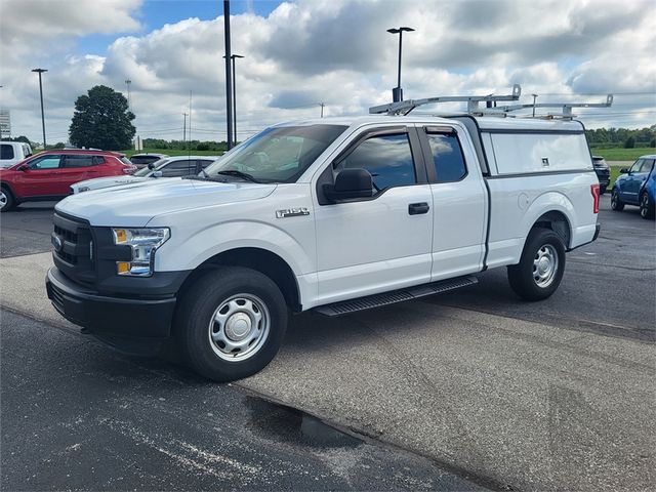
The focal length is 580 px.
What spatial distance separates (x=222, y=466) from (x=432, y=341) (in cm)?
259

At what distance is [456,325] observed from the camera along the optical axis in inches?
226

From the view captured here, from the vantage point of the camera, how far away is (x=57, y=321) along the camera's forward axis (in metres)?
5.77

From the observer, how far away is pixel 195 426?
359cm

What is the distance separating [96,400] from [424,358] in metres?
2.52

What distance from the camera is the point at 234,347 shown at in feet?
14.0

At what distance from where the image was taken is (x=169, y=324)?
3.97 meters

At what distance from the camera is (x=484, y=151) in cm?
597

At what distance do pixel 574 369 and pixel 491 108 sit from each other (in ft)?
11.8

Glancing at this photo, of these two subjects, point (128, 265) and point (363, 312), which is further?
point (363, 312)

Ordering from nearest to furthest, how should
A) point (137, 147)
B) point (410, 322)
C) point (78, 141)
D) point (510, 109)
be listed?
1. point (410, 322)
2. point (510, 109)
3. point (137, 147)
4. point (78, 141)

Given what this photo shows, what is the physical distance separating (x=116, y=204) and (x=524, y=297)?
456cm

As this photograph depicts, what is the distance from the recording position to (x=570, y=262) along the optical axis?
908 centimetres

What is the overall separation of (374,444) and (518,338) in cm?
246

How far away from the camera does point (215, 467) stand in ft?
10.2

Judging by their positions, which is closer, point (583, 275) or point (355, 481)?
point (355, 481)

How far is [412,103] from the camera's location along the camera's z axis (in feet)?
22.2

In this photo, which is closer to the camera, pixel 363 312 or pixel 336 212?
pixel 336 212

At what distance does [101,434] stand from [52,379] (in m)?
1.08

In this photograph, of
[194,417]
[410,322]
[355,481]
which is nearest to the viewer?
[355,481]

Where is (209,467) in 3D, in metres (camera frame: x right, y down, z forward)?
(-0.64, 1.19, 3.12)

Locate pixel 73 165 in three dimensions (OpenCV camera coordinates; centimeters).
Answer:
(-768, -243, 1752)

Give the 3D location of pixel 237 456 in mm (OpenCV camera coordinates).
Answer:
(-506, 1175, 3240)
